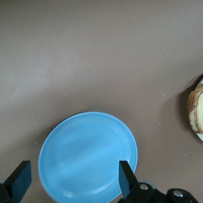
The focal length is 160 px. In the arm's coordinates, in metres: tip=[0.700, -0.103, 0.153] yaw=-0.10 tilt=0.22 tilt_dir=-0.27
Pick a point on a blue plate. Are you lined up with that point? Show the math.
Blue plate: at (88, 156)
Going straight down, the gripper lands at: (63, 127)
Offset right in the image ≈ 0.049 m
Offset up in the image ≈ -0.068 m
Image right, in the arm's axes = (cos(yaw), sin(yaw)) = (cos(-0.10), sin(-0.10)) = (0.995, -0.100)
Image up, in the arm's axes = (-sin(yaw), cos(yaw)) = (0.100, 0.995)
Move = offset right × image right + offset up × image up = 0.049 × (0.995, -0.100) + (-0.068) × (0.100, 0.995) = (0.042, -0.073) m
Target = tip + move = (0.700, -0.103) + (0.042, -0.073) = (0.742, -0.176) m
Length of the move = √(0.042² + (-0.073)²) = 0.084 m
Lined up (within 0.02 m)? 0.084 ≥ 0.02, so no
